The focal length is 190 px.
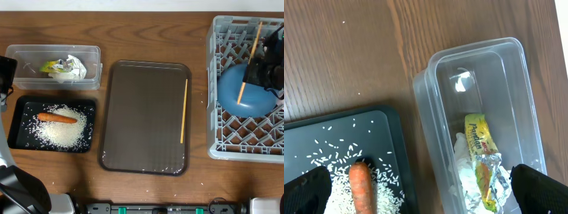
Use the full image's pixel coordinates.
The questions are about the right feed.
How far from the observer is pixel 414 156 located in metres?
0.304

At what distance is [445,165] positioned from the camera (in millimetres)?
235

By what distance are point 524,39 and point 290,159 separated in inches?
17.41

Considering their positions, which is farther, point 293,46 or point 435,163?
point 435,163

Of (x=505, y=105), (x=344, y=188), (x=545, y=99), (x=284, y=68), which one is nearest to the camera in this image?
(x=284, y=68)

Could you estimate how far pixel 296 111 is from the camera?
0.802 feet

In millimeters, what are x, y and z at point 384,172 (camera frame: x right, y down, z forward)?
(-62, 98, 284)

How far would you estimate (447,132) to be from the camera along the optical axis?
0.216 meters

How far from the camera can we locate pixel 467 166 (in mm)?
298

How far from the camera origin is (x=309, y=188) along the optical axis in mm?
76

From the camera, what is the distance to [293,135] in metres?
0.241

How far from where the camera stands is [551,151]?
41.3 cm

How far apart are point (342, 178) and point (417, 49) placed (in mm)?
219

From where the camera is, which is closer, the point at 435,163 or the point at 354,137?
the point at 354,137

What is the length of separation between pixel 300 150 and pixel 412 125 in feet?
0.516

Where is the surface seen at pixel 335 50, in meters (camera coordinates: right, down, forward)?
(-0.125, -0.077, 0.261)

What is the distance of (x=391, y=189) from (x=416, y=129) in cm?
9.8
